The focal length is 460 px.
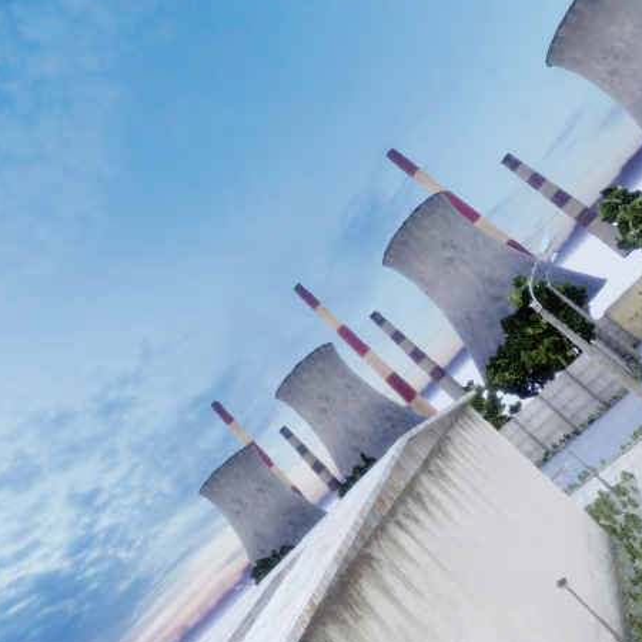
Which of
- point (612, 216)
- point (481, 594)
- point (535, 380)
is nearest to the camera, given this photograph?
point (481, 594)

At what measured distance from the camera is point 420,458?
14.5m

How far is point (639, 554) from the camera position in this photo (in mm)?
16105

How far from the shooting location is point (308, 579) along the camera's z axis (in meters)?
8.92

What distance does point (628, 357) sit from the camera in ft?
122

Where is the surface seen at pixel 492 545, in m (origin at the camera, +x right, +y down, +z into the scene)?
(5.05, 6.59, 13.00)

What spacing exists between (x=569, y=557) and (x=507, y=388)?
25285mm

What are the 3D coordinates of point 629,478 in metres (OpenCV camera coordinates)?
(14.51, 7.42, 20.67)

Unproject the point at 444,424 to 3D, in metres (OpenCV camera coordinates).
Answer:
(4.88, 4.09, 17.60)

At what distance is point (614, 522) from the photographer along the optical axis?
19.1 metres

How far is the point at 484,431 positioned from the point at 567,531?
4698mm

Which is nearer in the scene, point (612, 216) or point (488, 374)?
point (488, 374)

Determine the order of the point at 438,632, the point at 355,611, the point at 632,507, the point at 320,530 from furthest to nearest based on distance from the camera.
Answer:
1. the point at 632,507
2. the point at 320,530
3. the point at 438,632
4. the point at 355,611

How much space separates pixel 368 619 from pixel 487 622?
3.70m

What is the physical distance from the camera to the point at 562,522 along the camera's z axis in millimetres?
16890

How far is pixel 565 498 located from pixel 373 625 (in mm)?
14085

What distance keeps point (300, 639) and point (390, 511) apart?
454cm

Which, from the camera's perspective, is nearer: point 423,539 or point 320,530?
point 423,539

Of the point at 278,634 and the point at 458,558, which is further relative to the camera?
the point at 458,558

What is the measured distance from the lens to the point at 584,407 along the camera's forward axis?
109ft

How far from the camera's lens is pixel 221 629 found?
16082 mm

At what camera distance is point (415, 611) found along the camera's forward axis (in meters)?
9.45

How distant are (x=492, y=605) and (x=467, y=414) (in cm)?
954
